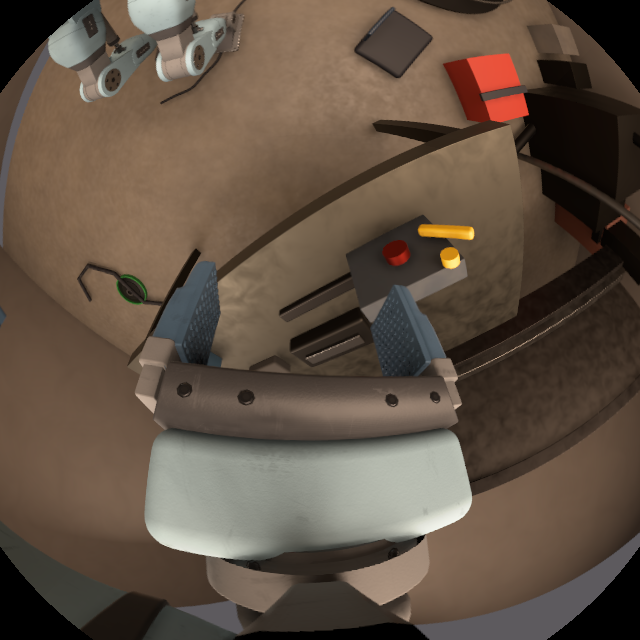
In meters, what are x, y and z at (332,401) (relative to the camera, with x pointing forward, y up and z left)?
(0.064, -0.023, -0.004)

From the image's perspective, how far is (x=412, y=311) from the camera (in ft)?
0.37

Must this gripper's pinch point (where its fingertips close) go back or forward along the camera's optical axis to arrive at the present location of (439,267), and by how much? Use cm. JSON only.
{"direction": "forward", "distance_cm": 18.2}

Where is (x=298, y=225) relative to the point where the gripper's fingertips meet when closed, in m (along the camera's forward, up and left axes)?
(0.282, 0.163, 0.030)

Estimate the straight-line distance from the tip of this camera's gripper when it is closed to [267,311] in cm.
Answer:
45.7

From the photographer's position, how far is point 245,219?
3.960ft

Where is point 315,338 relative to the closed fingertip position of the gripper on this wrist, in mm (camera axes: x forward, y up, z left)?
(463, -59, 2)

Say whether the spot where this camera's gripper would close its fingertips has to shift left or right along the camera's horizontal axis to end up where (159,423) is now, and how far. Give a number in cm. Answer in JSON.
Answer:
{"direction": "left", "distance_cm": 3.3}

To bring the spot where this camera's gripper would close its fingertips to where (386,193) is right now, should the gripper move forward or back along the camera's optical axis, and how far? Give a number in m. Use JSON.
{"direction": "forward", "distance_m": 0.241}

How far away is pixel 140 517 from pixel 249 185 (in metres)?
3.04

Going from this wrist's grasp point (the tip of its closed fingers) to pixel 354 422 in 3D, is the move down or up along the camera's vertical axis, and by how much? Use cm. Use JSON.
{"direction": "down", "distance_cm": 4.0}

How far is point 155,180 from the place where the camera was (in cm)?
92.8

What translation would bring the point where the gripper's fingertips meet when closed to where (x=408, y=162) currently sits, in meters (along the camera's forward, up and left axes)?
(0.195, 0.260, -0.162)

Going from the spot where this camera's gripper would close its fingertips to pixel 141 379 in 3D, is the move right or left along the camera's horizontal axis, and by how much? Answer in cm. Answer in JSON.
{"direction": "left", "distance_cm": 4.8}

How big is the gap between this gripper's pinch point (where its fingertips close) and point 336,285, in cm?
37.6

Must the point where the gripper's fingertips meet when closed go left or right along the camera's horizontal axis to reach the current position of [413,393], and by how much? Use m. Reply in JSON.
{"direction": "right", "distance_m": 0.040}

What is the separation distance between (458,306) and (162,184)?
4.940 feet

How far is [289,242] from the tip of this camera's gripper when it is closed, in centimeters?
34.0

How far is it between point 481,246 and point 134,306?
7.452 ft

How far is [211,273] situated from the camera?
0.338 feet
